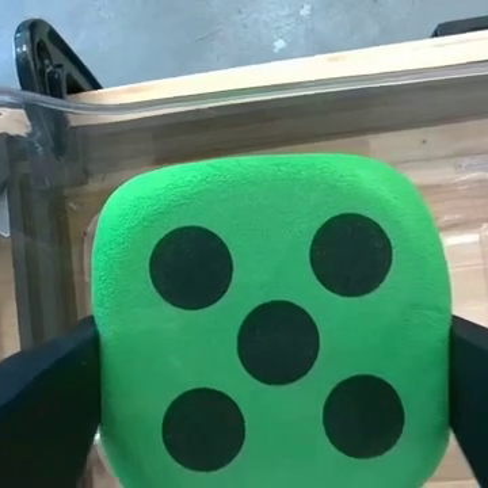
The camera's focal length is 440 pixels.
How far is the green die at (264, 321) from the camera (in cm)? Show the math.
Physical span ≈ 7.4 cm
Edges: (96, 321), (449, 321)
Span in pixels = 449 - 96 = 353 px
Depth = focal length · physical span / span in pixels = 440 · 7.4 / 353 = 9.2 cm
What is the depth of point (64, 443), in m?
0.078
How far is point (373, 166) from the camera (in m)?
0.093
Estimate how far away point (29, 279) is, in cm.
20.2
